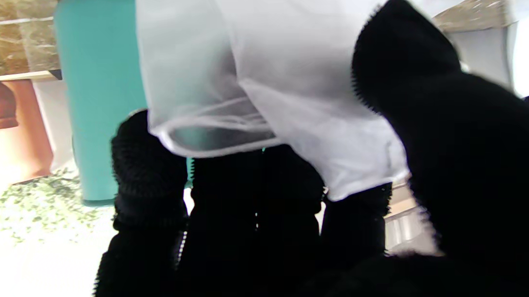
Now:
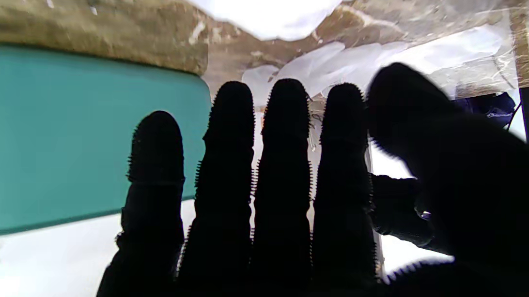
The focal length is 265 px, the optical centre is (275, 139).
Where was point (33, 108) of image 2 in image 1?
[135, 57]
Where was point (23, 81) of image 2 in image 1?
[119, 26]
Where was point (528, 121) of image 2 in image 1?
out of view
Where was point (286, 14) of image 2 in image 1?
out of view
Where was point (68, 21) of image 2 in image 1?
out of view
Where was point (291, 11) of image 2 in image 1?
out of view
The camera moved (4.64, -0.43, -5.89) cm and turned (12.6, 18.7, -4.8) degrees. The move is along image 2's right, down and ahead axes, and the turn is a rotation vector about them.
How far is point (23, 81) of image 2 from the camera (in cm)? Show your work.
In image 1: (119, 26)
Lens distortion: small
Corrected for the turn = (119, 26) rotated by (-12.6, -18.7, 4.8) degrees = (2, 50)
Shift in y = 50 - 81 = -31 px
Pixels from centre = 50 - 139 = -89 px
Depth = (focal length * move down - pixels from centre * move ahead) / shift = (265 * (-0.43) - (-89) * (-5.89)) / (-31) = (-113.95 - 524.21) / (-31) = -638.16 / (-31) = 20.6 cm
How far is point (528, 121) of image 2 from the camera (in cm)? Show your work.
In image 1: out of view, so can't triangulate
Estimated depth ~ 82.9 cm
